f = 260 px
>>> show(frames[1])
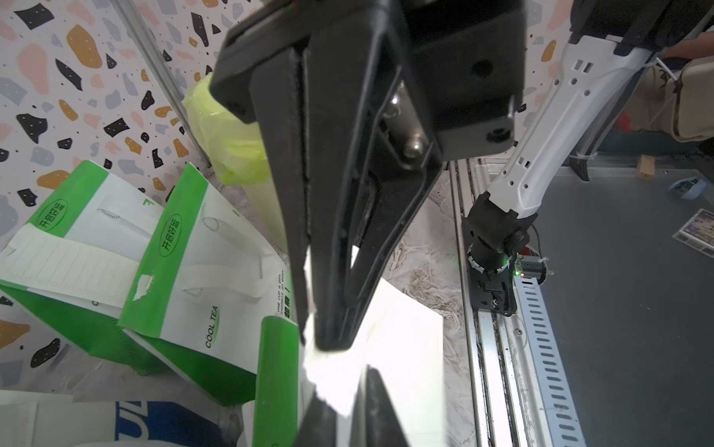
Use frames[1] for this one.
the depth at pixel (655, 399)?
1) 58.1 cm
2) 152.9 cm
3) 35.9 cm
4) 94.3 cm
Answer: 3
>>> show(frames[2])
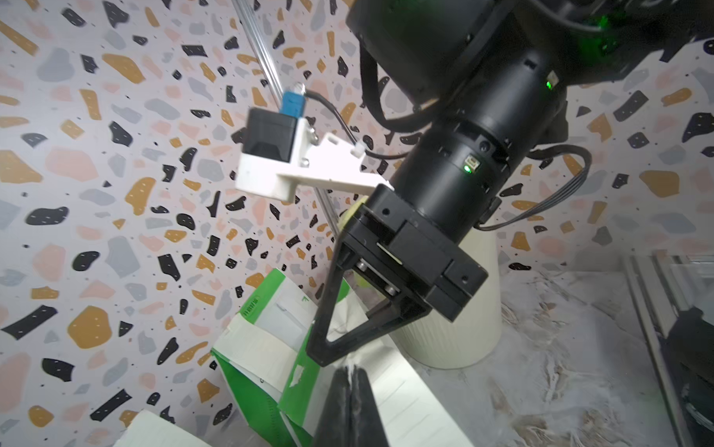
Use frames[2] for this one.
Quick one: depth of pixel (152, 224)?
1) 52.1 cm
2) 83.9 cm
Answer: 1
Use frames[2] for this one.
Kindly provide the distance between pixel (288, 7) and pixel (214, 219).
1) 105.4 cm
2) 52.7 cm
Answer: 2
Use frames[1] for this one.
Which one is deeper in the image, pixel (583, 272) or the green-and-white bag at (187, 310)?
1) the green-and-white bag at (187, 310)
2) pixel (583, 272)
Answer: 2
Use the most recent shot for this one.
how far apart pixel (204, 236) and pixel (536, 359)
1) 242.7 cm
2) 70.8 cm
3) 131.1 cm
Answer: 2
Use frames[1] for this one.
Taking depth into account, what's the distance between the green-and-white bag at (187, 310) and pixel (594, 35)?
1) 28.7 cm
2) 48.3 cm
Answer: 2
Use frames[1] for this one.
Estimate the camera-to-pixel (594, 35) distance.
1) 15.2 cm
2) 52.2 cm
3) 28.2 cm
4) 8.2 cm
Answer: 3
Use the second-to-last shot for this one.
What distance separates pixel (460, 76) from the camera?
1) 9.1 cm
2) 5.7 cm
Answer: 1
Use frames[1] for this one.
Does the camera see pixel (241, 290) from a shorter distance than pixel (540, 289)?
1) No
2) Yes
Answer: 2
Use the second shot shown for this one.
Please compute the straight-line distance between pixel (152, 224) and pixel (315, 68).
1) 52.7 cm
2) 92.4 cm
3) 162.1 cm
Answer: 1
